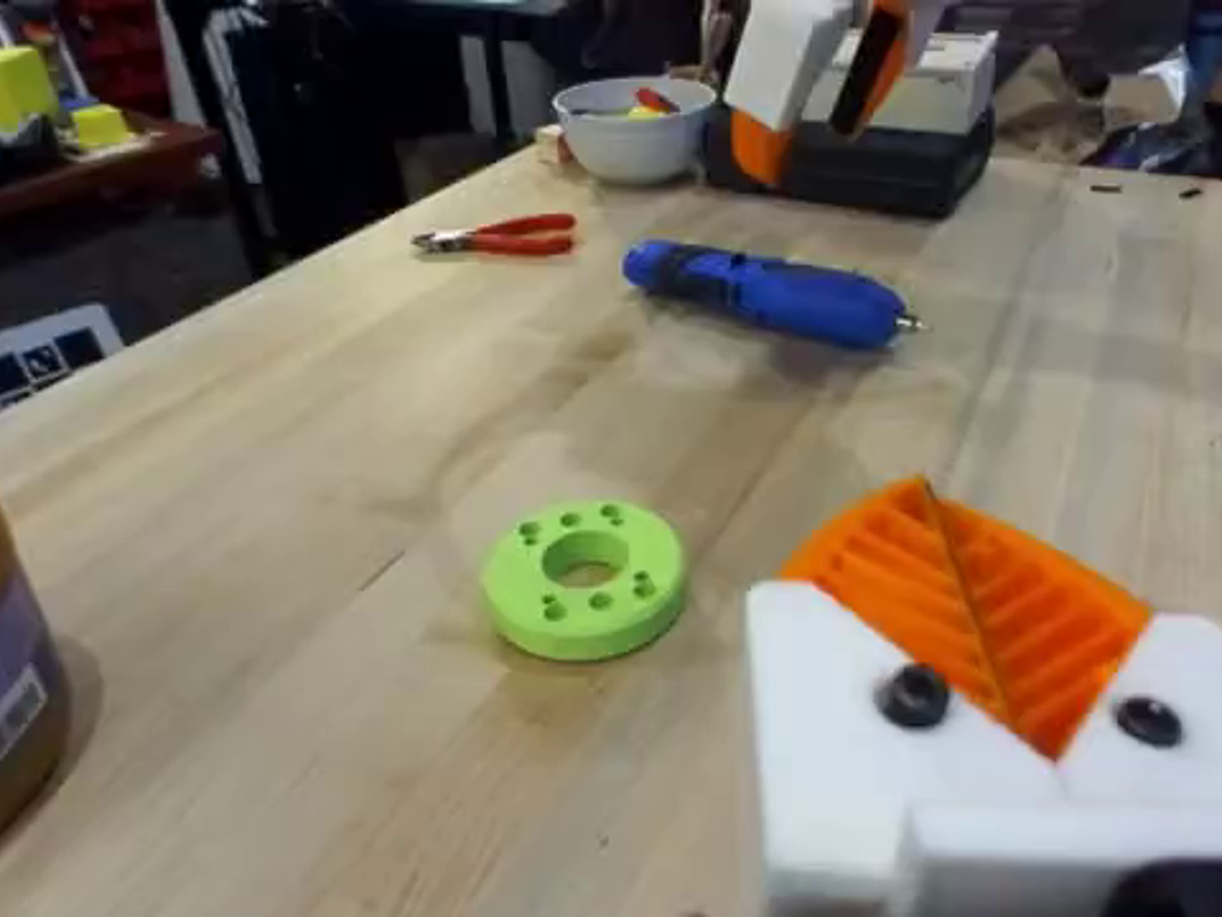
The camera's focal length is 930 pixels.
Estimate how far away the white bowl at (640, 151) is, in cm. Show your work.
Real size ≈ 12.5 cm
Edge pixels: (563, 129), (701, 129)
Apparent size = 701 - 563 = 138 px
Distance from the camera = focal length × real size / apparent size = 930 × 12.5 / 138 = 84.2 cm
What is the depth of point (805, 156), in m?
0.80
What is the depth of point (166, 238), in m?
3.39
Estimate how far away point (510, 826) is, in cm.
32.4
